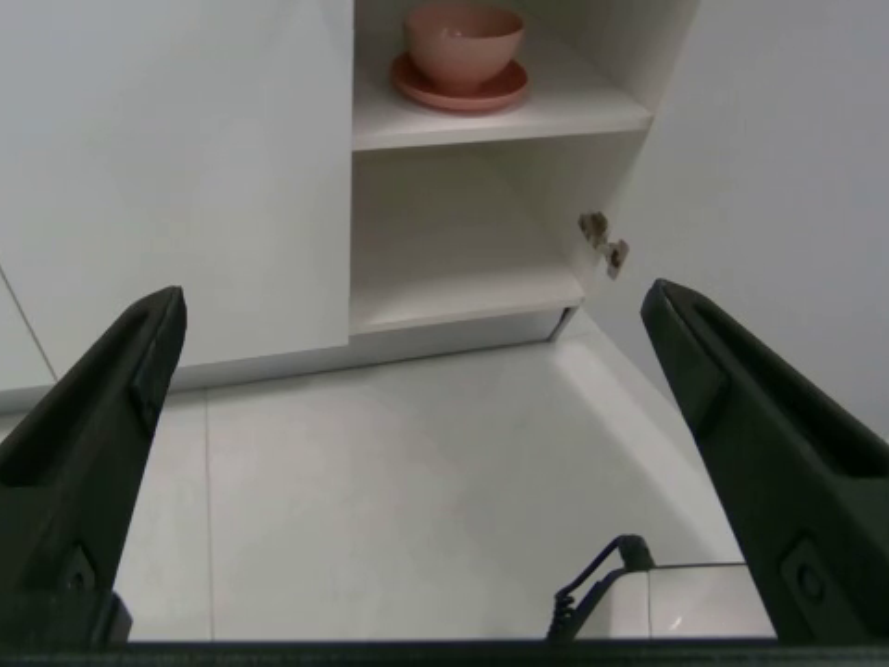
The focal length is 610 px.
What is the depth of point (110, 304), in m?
0.661
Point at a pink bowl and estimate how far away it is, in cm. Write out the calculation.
Location: (449, 52)
Opposite edges: (408, 48), (515, 48)
Size in the image = 515 − 408 = 107 px
Actual size ≈ 11.6 cm
Distance from the camera = focal length × actual size / size in the image = 610 × 11.6 / 107 = 66.1 cm
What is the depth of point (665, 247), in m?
0.691
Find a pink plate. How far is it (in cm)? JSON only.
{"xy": [502, 89], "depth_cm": 66.5}
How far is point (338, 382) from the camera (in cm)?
85.6
